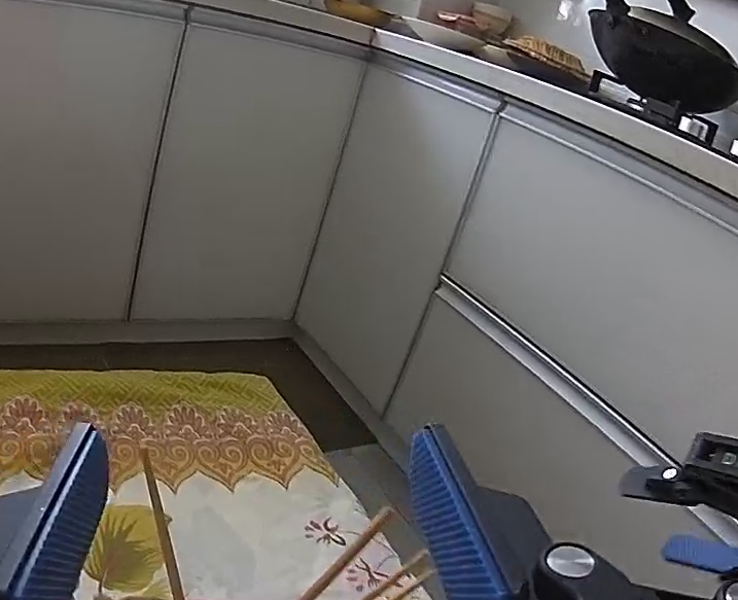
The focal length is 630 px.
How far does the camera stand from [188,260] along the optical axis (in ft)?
4.158

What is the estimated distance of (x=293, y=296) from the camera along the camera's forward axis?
1481 millimetres

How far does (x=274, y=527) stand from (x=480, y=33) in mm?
1360

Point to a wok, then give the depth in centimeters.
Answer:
(666, 63), 92.7 centimeters

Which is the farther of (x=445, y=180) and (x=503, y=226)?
(x=445, y=180)

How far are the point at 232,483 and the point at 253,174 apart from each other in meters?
0.765

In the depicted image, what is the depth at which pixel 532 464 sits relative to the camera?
37.64 inches

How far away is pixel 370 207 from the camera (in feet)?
4.178

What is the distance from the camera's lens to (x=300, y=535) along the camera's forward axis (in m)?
0.599

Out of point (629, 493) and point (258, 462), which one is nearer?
point (629, 493)

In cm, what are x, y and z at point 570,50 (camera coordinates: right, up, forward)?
(53.6, 62.4, 148.7)

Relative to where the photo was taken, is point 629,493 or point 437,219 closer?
point 629,493

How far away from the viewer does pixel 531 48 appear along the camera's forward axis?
1.329m

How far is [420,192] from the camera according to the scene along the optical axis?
1.161 m

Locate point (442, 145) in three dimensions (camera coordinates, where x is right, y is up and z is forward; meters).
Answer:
(0.135, 0.272, 1.108)

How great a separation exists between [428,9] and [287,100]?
1.935 feet

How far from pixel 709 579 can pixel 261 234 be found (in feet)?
3.511

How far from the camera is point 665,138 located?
29.43 inches
